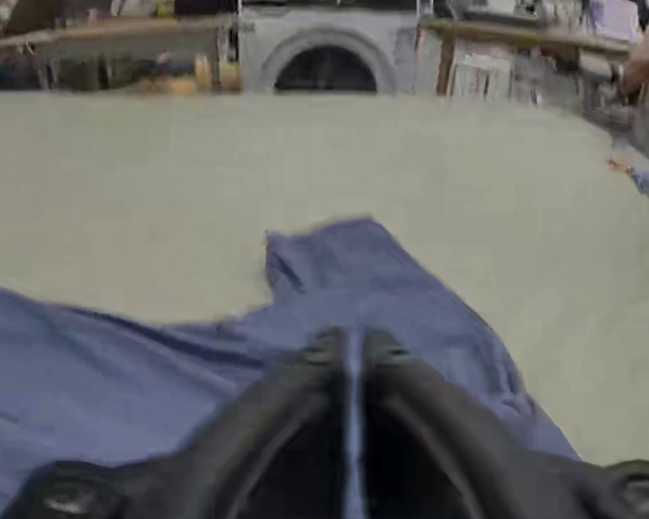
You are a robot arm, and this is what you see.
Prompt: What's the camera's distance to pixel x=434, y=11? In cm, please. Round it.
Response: 114 cm

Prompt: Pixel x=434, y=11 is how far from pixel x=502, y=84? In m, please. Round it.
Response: 1.14 m

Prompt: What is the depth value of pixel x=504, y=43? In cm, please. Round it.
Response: 114 cm

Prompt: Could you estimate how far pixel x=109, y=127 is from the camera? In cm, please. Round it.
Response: 74 cm

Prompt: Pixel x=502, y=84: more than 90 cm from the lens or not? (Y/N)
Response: Y

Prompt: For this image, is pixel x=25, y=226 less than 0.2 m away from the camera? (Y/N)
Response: N

